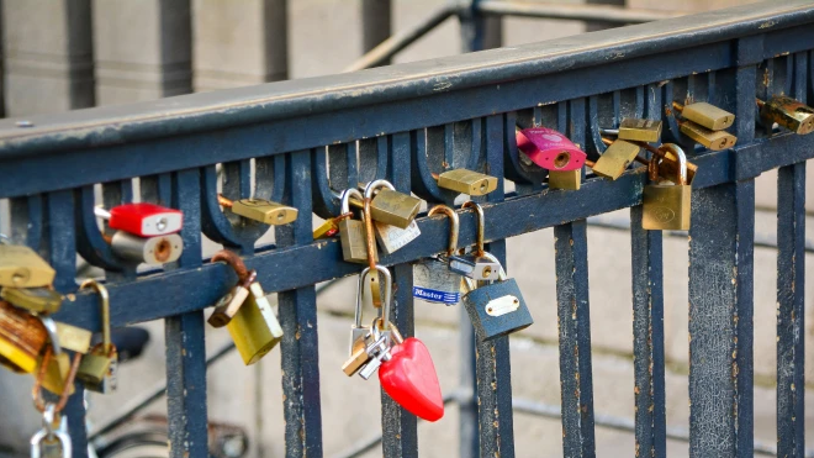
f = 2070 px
What's the camera's distance to the red heart-shaped padlock at (413,380)? Report lengths in meters. Number only. Answer: 1.48
Q: distance between the surface at (655,45) and the red heart-shaped padlock at (413,380)? Report lengths in meters. Number only. Answer: 0.39
what is distance of the padlock at (101,352) to the camera
Report lengths in meters. Number only. Answer: 1.34
The padlock at (101,352) to the pink padlock at (550,149), how far? Report lengths in meters. Number only. Answer: 0.43
